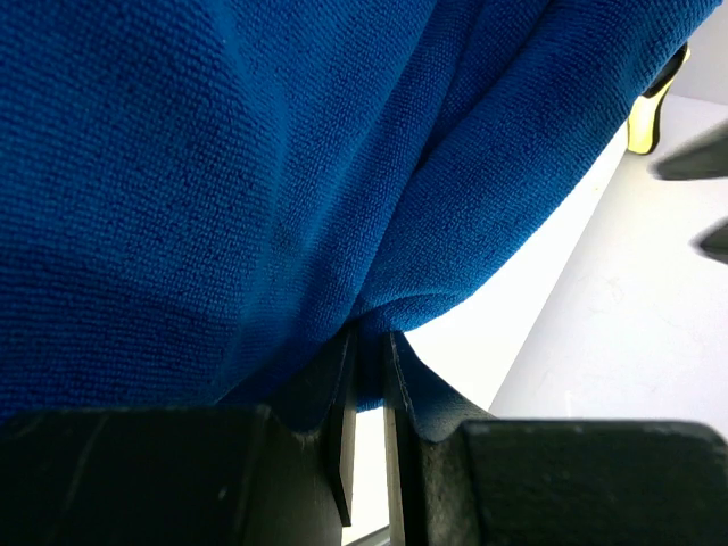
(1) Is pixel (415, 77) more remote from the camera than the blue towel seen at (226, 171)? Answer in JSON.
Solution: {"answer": true}
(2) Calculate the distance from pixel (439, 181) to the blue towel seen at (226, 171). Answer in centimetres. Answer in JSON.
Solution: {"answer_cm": 6.7}
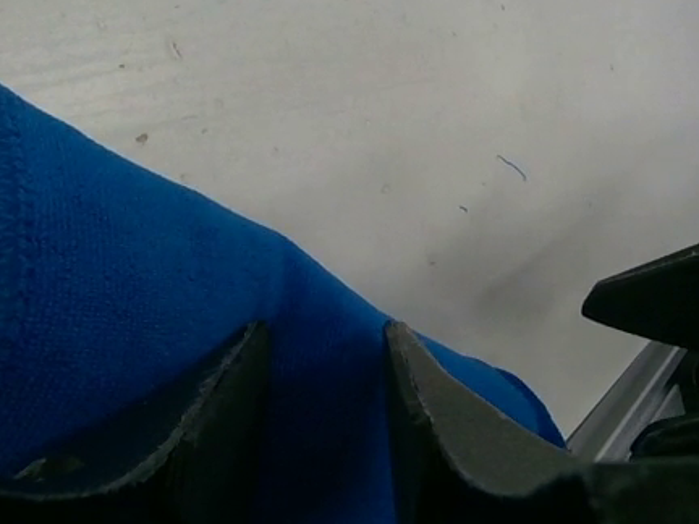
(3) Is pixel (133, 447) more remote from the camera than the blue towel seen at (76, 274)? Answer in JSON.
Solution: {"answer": false}
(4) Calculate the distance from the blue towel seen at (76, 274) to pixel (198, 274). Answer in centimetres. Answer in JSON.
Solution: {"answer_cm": 2.7}
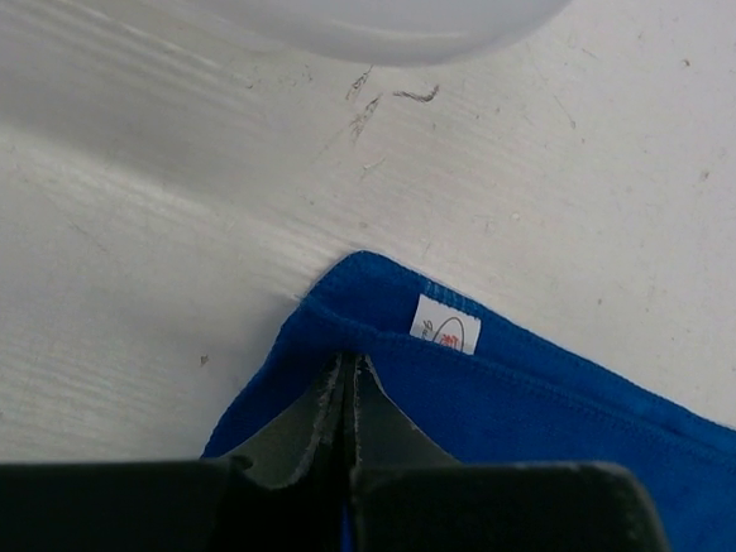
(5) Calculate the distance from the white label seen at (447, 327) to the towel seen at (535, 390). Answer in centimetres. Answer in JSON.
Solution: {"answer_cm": 4.1}
